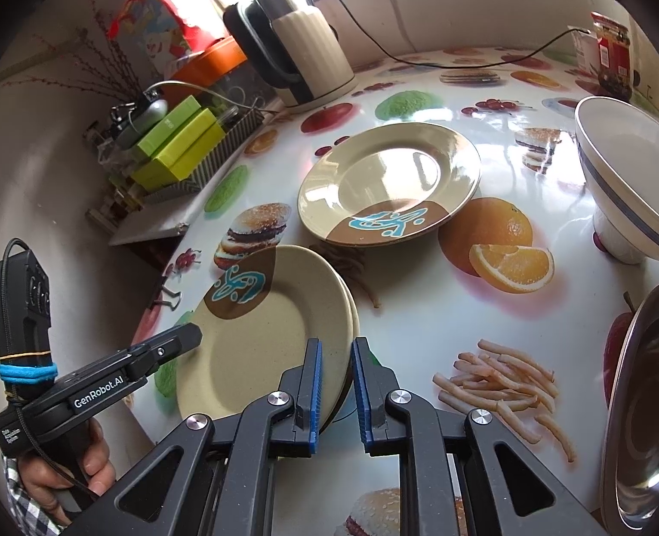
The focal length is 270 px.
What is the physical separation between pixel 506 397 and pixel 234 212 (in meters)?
0.314

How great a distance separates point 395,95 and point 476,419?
37.3 centimetres

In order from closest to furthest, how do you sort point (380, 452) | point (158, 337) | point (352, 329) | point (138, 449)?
point (380, 452) → point (352, 329) → point (158, 337) → point (138, 449)

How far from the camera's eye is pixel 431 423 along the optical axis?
0.061 m

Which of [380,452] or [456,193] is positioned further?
[456,193]

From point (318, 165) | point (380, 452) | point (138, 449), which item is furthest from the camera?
point (138, 449)

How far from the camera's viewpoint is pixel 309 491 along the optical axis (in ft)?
0.354

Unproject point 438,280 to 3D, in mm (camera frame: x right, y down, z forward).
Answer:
(64, 7, 146)

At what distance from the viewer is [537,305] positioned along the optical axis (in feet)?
0.360

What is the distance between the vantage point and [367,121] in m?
0.285

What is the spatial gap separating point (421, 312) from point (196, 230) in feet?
1.007

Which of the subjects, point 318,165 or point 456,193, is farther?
point 318,165

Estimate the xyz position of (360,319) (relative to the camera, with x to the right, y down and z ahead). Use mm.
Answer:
(19, 31, 156)

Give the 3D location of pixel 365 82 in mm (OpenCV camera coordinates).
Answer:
(63, -330, 381)

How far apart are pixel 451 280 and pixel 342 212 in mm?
96

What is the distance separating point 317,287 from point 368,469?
4.11 inches

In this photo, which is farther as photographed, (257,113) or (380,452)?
(257,113)

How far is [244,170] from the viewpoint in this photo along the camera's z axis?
1.163 feet

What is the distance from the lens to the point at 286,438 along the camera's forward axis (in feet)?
0.204

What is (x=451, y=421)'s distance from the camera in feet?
0.216

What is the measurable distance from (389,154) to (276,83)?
0.237 metres

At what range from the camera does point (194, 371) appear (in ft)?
0.548

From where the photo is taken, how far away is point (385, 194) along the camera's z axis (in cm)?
19.1
